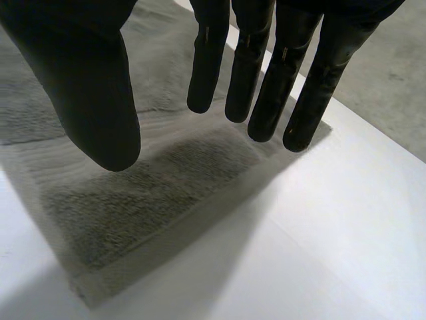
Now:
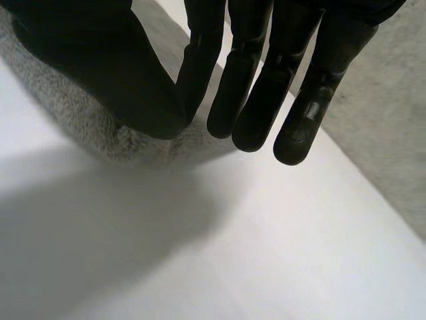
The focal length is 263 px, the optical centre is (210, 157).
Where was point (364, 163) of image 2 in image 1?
[342, 94]
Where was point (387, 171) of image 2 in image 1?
[364, 95]
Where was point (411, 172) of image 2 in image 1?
[384, 91]
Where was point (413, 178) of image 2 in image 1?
[387, 96]
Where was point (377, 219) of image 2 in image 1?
[354, 134]
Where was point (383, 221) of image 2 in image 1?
[362, 135]
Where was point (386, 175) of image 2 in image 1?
[364, 99]
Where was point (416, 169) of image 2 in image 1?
[388, 86]
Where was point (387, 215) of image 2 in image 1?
[367, 132]
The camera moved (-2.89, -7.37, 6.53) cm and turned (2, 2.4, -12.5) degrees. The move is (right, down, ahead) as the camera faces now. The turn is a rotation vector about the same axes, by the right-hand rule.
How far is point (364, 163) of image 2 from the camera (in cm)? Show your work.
Match in image 1: (342, 94)
Lens distortion: small
Without the rotation = (342, 94) rotated by (-2, -2.4, 12.5) degrees = (337, 133)
Disparity in y = 133 - 163 = -30 px
Pixels from centre = 133 - 157 = -24 px
Depth = (focal length · move down - pixels from centre · move ahead) / disparity = (263 · (-7.37) - (-24) · 6.53) / (-30) = (-1938.31 - (-156.72)) / (-30) = -1781.59 / (-30) = 59.4 cm
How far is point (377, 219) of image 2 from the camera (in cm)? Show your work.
Match in image 1: (354, 134)
Lens distortion: small
Without the rotation = (354, 134) rotated by (-2, -2.4, 12.5) degrees = (341, 173)
Disparity in y = 173 - 219 = -46 px
Pixels from centre = 173 - 157 = 16 px
Depth = (focal length · move down - pixels from centre · move ahead) / disparity = (263 · (-7.37) - 16 · 6.53) / (-46) = (-1938.31 - 104.48) / (-46) = -2042.79 / (-46) = 44.4 cm
